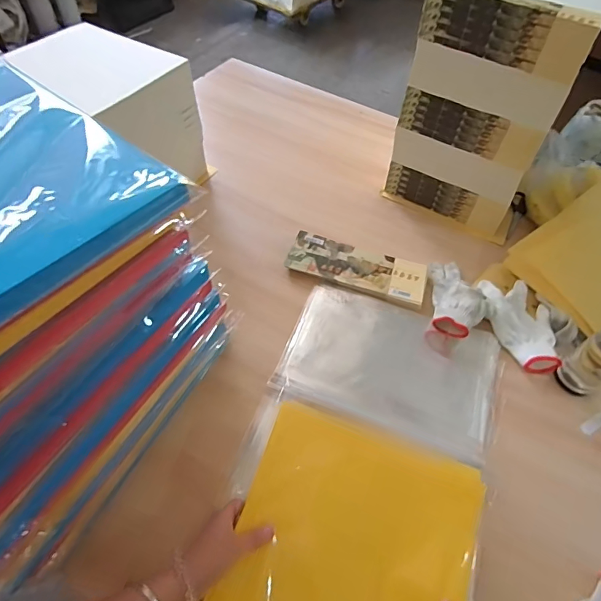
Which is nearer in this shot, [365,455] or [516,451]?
[365,455]

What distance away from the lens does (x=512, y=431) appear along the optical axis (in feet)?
2.114

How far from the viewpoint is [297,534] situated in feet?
1.637

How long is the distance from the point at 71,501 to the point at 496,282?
77.0cm

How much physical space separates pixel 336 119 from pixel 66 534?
108.1 centimetres

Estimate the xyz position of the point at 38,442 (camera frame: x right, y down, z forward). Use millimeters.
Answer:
(-257, 139, 411)

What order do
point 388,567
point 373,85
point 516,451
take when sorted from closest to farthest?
point 388,567 → point 516,451 → point 373,85

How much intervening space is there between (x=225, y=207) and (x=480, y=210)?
0.534 metres

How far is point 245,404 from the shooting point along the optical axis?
0.644 m

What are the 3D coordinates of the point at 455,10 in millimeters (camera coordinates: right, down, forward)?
(244, -459, 664)

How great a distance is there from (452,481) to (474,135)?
1.989 ft

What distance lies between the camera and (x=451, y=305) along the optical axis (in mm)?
760

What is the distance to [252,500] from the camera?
1.658 ft

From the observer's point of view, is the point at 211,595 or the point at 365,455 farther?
the point at 365,455

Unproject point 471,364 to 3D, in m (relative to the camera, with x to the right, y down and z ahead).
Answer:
(0.290, 0.108, 0.712)

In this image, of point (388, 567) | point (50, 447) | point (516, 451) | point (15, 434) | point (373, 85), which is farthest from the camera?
point (373, 85)

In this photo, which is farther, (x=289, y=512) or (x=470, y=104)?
(x=470, y=104)

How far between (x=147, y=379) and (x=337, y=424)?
25.1cm

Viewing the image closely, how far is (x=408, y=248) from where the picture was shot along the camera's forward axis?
888 mm

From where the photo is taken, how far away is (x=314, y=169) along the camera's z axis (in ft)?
3.623

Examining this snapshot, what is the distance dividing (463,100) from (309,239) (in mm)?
371

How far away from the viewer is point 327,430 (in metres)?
0.553

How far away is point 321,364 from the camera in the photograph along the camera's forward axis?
2.319 ft
